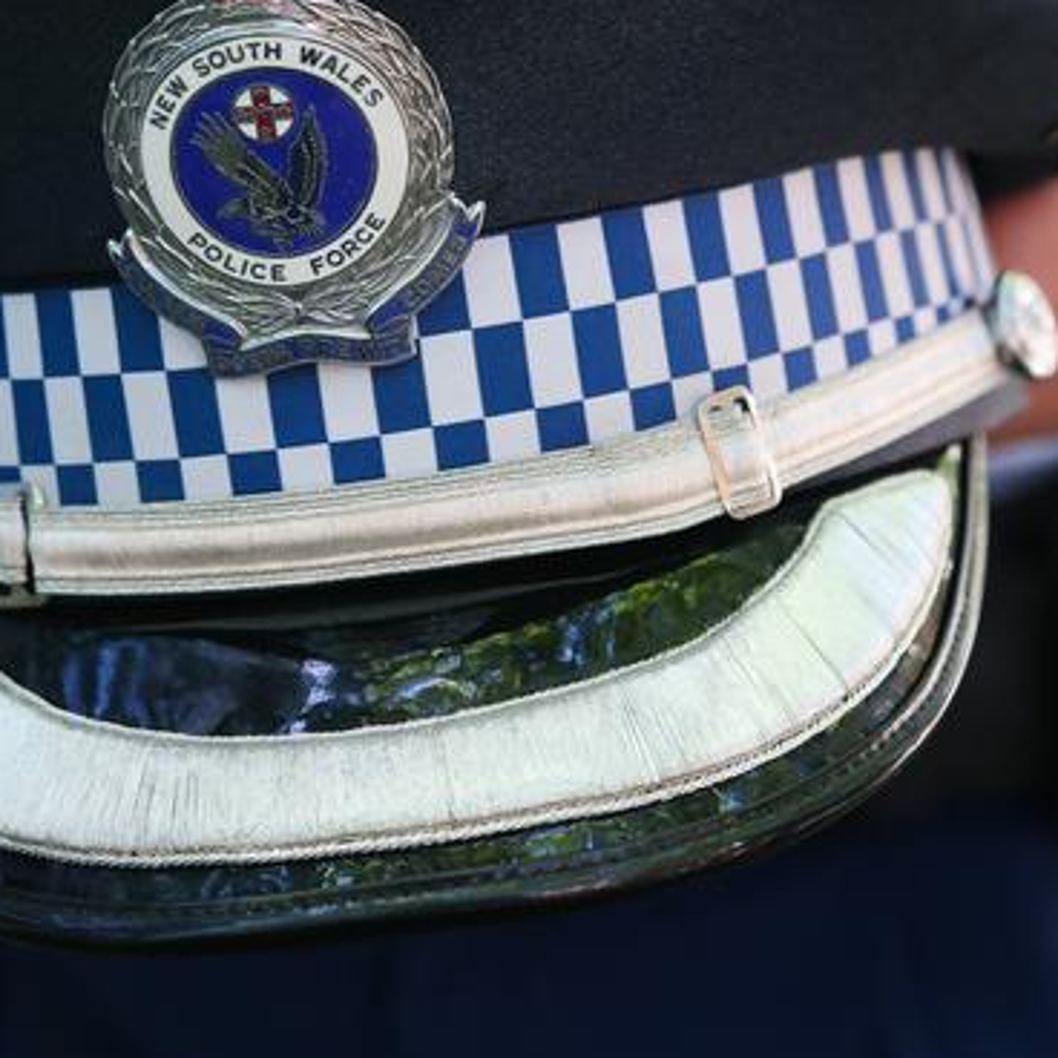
**Question:** I'm curious how wide the chin strap slider near <740, 452> is. Reply in plain English.
**Answer:** The width across the chin strap slider near <740, 452> works out to 0.4 in.

**Question:** What's the spatial distance between the checkered hat band near <470, 366> and the chin strap slider near <740, 452>? Reply in plain English.
**Answer:** The distance separating the checkered hat band near <470, 366> and the chin strap slider near <740, 452> is roughly 1.7 in.

**Question:** distance from camera to the chin strap slider near <740, 452>? Reply in plain English.
**Answer:** The distance from the camera to the chin strap slider near <740, 452> is 16.6 in.

